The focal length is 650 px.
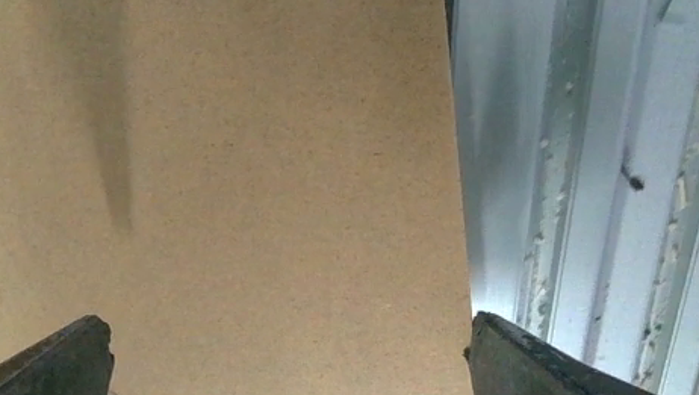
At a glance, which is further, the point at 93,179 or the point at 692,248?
the point at 692,248

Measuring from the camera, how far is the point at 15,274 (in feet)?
0.55

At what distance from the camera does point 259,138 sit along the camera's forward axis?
0.15 meters

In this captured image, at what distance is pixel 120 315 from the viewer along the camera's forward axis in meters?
0.17

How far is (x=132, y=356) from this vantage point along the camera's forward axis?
0.17m

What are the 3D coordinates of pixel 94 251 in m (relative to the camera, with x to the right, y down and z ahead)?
(-0.066, 0.014, 0.161)

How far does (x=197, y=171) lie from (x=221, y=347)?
4.6cm

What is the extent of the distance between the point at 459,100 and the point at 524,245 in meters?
0.04

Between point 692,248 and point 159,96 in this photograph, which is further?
point 692,248

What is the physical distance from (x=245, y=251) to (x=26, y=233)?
6.0cm

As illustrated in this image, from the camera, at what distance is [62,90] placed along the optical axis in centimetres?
15.0

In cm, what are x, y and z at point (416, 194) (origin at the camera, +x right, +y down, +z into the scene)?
(1.5, 0.0, 14.9)

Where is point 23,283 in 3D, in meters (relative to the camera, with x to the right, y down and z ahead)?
(-0.088, 0.023, 0.167)

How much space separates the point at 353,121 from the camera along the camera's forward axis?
0.478ft

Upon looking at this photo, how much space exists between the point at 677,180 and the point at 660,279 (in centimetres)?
2.7

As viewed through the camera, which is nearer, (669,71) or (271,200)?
(271,200)

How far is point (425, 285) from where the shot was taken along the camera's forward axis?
154mm

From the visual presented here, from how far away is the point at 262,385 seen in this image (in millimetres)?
165

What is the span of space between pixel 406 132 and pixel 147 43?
0.06 meters

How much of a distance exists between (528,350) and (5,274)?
0.13 metres

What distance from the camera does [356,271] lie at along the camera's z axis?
0.508 ft
